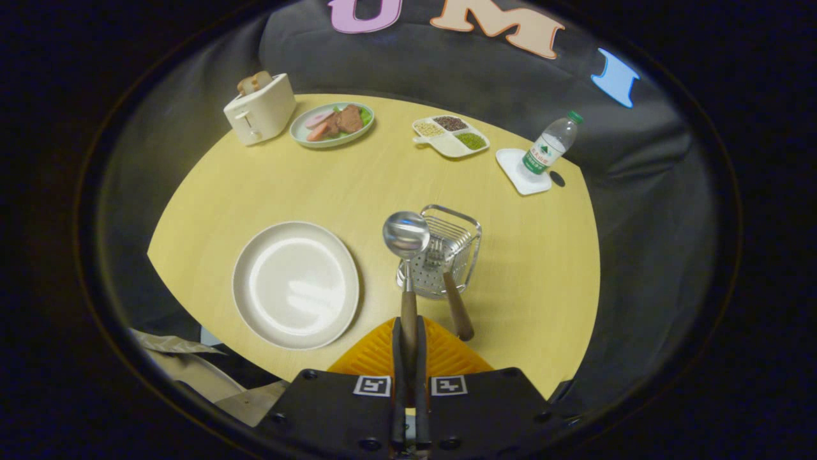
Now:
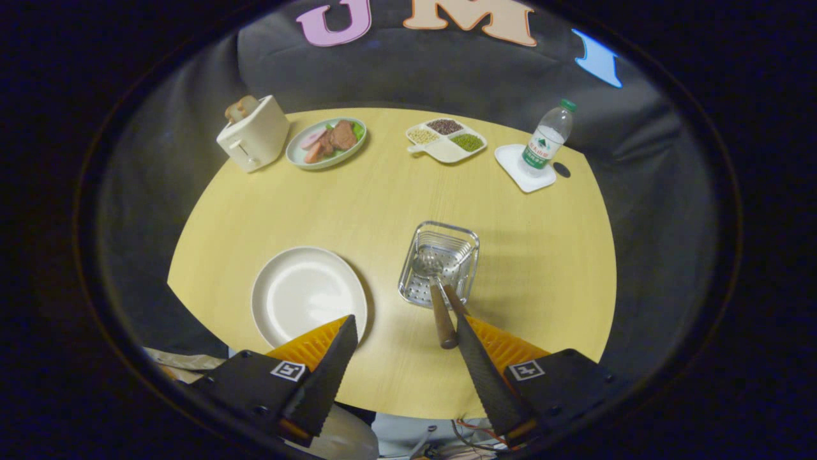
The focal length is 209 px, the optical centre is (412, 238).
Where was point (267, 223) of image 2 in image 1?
[260, 197]
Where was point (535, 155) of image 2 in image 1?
[536, 160]
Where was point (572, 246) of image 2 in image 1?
[559, 249]
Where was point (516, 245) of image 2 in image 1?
[507, 241]
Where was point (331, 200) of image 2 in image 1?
[331, 179]
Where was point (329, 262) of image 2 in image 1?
[322, 240]
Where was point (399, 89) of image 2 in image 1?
[411, 82]
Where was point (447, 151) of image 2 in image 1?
[450, 146]
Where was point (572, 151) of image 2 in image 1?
[569, 162]
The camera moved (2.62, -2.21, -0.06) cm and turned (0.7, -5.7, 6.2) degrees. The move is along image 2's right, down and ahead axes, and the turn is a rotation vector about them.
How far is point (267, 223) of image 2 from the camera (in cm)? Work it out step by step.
Match in image 1: (260, 197)
Lens distortion: too large to triangulate
Depth by eye ≈ 35.6 cm
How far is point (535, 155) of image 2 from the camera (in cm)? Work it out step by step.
Match in image 1: (536, 160)
Lens distortion: too large to triangulate
Depth by eye ≈ 31.7 cm
